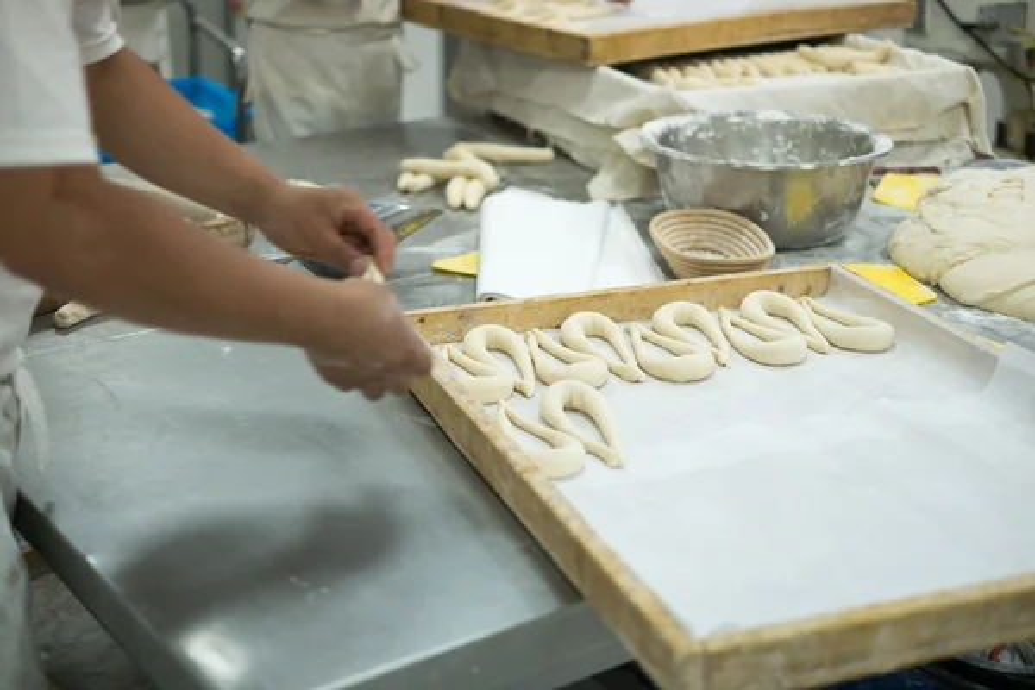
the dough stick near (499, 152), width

I'd put it at 2.9 cm.

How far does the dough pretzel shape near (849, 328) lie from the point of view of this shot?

Somewhere near 198.9 cm.

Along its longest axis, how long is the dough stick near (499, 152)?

That's around 18.2 cm.

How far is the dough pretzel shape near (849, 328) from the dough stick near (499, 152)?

It comes to 95.3 cm.

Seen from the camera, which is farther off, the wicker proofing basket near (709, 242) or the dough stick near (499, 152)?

The dough stick is the farther one.

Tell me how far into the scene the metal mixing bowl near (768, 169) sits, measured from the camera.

The depth is 226.0 cm.

